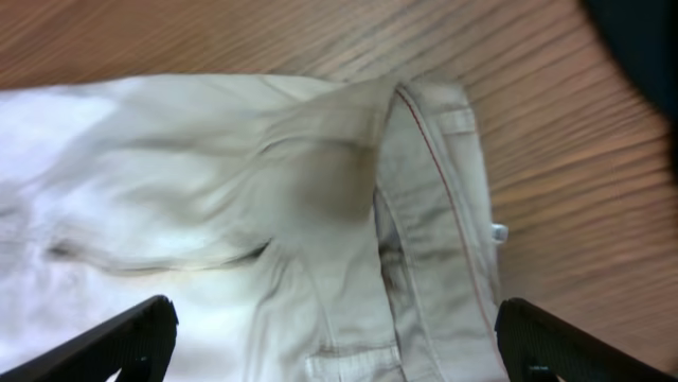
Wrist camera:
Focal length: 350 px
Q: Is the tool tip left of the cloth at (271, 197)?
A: no
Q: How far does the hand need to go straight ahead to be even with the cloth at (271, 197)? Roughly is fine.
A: 12 cm
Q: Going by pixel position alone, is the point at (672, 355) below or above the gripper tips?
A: below
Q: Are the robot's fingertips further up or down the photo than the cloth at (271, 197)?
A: down
